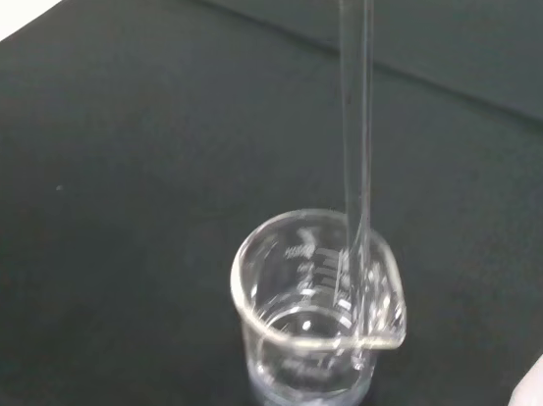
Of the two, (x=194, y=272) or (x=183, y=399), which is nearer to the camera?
(x=183, y=399)

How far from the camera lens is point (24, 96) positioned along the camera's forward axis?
0.462 m

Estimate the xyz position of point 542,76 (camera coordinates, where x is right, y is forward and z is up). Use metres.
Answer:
(0.208, 0.468, 0.097)

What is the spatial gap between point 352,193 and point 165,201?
0.402ft

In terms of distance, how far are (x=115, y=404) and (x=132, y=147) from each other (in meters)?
0.187

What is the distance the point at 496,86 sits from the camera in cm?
46.1

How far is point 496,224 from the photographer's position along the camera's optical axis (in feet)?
1.238

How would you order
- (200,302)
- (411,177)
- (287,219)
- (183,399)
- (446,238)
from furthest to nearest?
(411,177)
(446,238)
(200,302)
(183,399)
(287,219)

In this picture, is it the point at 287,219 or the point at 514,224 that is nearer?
the point at 287,219

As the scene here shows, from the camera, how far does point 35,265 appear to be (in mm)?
363

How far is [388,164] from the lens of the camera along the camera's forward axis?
41.2cm

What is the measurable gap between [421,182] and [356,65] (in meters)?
0.129

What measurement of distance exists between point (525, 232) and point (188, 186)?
21.6 centimetres

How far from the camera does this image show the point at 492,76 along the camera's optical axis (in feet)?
1.537

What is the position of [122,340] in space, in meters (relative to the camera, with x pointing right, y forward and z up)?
(-0.082, 0.330, -0.076)

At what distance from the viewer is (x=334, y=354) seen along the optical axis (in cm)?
23.5

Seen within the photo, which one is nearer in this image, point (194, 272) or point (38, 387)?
point (38, 387)

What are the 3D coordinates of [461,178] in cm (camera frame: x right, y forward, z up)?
(12.6, 40.2, 1.6)

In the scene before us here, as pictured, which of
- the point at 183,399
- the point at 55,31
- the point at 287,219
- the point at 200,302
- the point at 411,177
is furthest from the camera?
the point at 55,31

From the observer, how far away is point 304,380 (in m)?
0.254

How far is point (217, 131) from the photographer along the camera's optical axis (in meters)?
0.435

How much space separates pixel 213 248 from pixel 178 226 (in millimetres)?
30

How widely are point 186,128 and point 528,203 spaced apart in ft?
0.781
